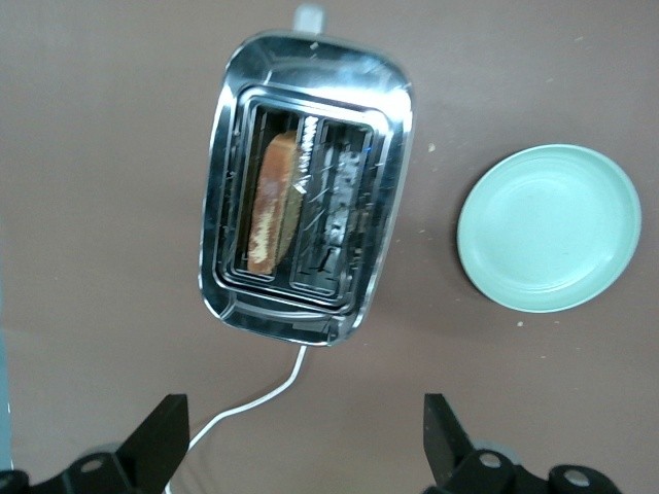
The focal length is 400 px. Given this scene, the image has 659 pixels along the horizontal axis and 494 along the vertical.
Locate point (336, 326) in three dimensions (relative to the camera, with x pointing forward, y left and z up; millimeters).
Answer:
(348, -3, -65)

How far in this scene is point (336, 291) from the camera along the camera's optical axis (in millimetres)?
340

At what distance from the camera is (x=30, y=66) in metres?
0.495

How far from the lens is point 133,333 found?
1.907ft

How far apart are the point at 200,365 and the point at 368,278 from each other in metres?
0.363

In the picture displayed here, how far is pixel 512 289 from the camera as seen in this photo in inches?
19.39

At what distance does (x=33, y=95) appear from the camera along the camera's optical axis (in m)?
0.505

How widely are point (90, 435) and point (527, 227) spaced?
2.383 feet

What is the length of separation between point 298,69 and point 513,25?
0.932 feet

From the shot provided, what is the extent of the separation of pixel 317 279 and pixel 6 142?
1.598 ft

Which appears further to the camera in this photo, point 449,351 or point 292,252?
point 449,351

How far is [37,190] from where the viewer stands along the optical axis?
53.8 centimetres

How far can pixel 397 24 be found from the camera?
44.1 centimetres

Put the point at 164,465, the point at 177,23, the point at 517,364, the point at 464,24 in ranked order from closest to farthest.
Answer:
the point at 164,465 < the point at 464,24 < the point at 177,23 < the point at 517,364

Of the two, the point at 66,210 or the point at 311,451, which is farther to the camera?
the point at 311,451

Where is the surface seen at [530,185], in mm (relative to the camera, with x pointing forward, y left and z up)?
(462, -231, 77)

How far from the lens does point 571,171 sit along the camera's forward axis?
0.449 metres
